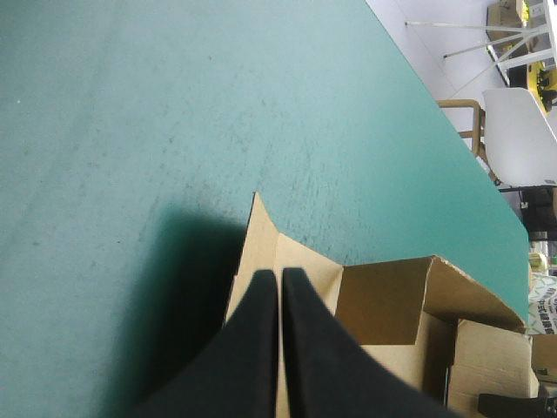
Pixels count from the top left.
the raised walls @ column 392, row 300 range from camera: 0.366m.
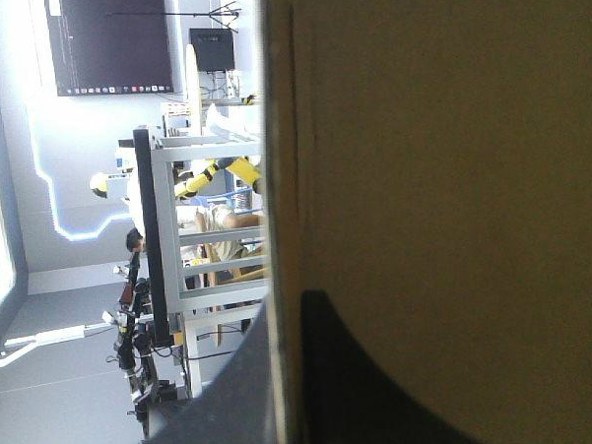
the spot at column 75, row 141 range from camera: 5.487m.
